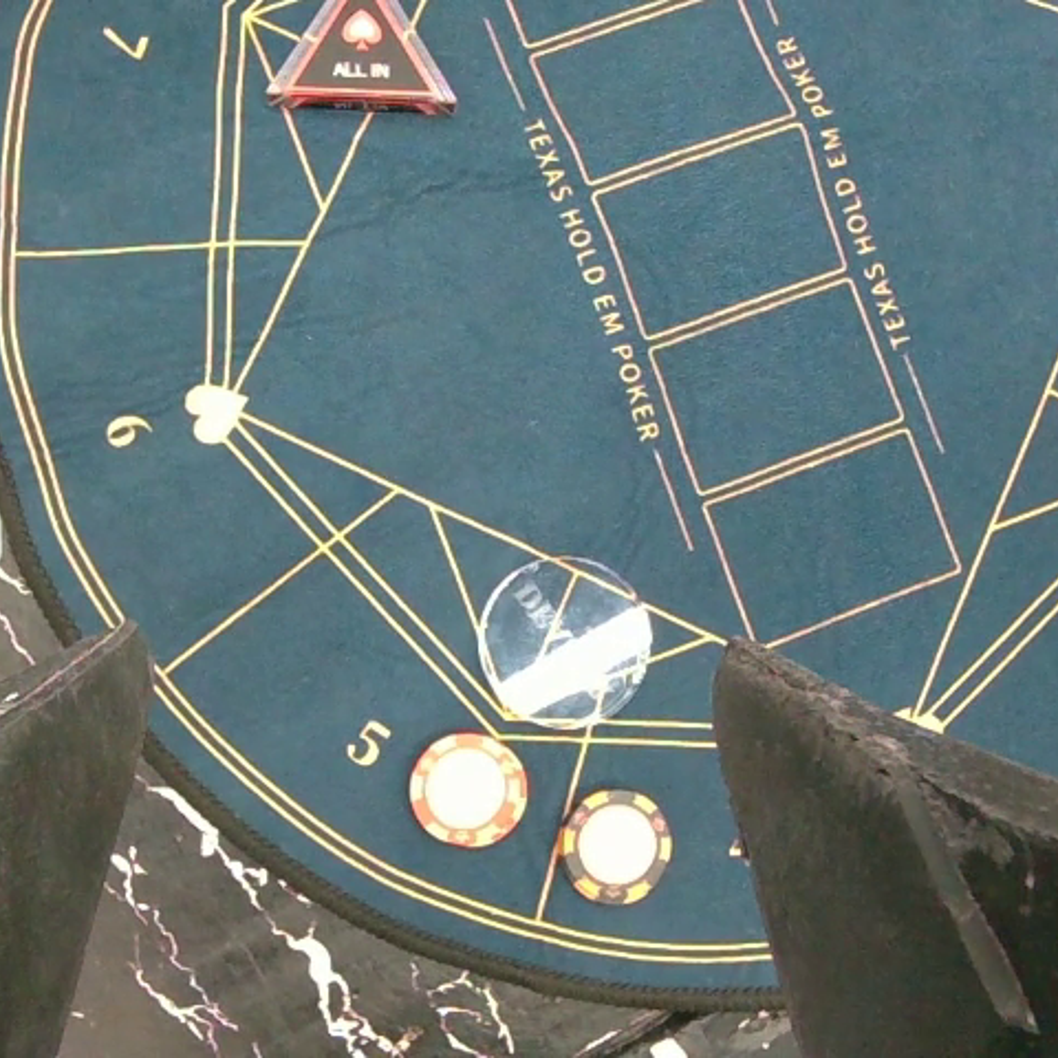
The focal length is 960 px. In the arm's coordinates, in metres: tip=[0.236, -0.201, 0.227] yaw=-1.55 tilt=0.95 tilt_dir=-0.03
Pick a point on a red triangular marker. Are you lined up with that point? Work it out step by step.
Red triangular marker: at (362, 67)
Where the gripper would land if lowered straight down: (394, 625)
Offset right in the image ≈ -0.012 m
Offset up in the image ≈ 0.209 m
Image right, in the arm's axes = (cos(yaw), sin(yaw)) = (cos(-1.55), sin(-1.55)) = (0.021, -1.000)
Image up, in the arm's axes = (-sin(yaw), cos(yaw)) = (1.000, 0.021)
Move = offset right × image right + offset up × image up = -0.012 × (0.021, -1.000) + 0.209 × (1.000, 0.021) = (0.209, 0.016) m
Target = tip + move = (0.236, -0.201) + (0.209, 0.016) = (0.445, -0.185) m
Distance to move = √(0.209² + 0.016²) = 0.210 m
Lined up (within 0.02 m)? 0.210 ≥ 0.02, so no
